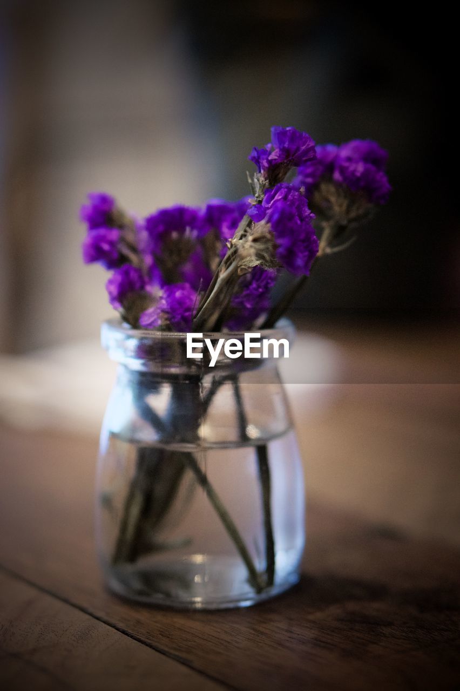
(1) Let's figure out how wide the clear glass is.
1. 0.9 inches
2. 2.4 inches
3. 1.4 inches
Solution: 2.
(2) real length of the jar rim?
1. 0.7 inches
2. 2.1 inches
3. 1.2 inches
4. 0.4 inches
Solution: 2.
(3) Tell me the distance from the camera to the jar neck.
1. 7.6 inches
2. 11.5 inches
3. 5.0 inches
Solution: 2.
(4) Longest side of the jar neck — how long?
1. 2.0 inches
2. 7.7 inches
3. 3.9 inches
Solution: 1.
